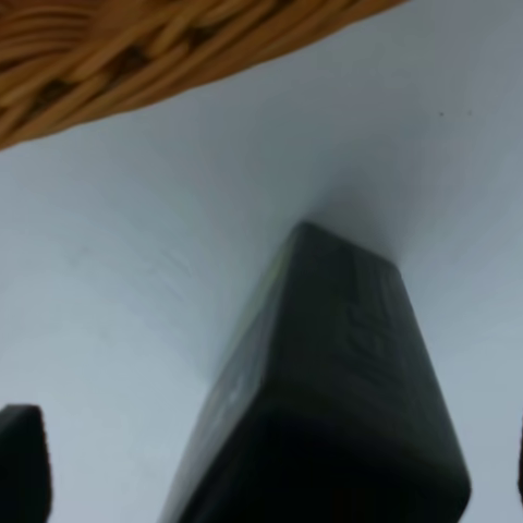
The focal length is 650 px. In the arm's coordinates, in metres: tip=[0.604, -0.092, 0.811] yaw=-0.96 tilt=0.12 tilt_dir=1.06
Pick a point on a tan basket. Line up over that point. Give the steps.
Tan basket: pixel (12, 71)
Spot straight below the gripper: (287, 434)
Offset right in the image ~ -0.046 m
Offset up in the image ~ 0.064 m
Image right, in the arm's axes = (cos(yaw), sin(yaw)) = (cos(-0.96), sin(-0.96)) = (0.574, -0.819)
Image up, in the arm's axes = (-sin(yaw), cos(yaw)) = (0.819, 0.574)
Move = offset right * image right + offset up * image up = -0.046 * (0.574, -0.819) + 0.064 * (0.819, 0.574) = (0.026, 0.074) m
New position = tip + move = (0.604, -0.092) + (0.026, 0.074) = (0.630, -0.018) m
Length of the move = sqrt(0.026**2 + 0.074**2) = 0.078 m
Already lined up (within 0.02 m)? 0.078 >= 0.02, so no
